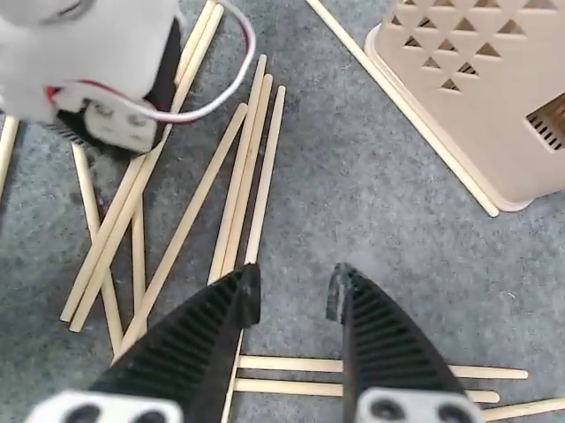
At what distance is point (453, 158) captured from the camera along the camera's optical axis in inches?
9.41

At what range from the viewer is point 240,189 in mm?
210

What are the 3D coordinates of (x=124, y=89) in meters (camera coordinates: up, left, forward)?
(0.035, 0.048, 0.114)

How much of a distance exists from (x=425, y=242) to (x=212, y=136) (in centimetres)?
13.5

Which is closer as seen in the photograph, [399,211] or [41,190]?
[41,190]

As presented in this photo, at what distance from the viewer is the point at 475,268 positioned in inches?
9.08

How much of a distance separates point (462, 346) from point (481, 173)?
0.327ft

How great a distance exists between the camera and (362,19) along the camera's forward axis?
0.837ft

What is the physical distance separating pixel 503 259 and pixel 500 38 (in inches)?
4.94

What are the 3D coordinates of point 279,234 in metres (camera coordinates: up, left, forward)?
(-0.012, 0.006, 0.214)

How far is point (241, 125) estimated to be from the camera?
0.732ft

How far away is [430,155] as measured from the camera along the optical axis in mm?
242

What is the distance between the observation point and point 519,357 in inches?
8.79

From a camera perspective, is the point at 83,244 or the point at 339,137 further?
the point at 339,137

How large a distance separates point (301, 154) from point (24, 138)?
0.143 meters

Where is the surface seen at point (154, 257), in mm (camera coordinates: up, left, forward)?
(-23, 68, 201)

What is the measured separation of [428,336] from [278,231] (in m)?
0.100

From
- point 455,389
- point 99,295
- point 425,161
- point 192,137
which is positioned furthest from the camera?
point 425,161

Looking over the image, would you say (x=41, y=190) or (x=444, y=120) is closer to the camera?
(x=41, y=190)

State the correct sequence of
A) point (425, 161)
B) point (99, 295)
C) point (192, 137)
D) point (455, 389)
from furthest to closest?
point (425, 161) > point (192, 137) > point (99, 295) > point (455, 389)

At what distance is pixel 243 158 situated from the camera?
0.213 meters

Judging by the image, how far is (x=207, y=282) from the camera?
202 mm

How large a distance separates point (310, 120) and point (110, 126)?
0.124 meters
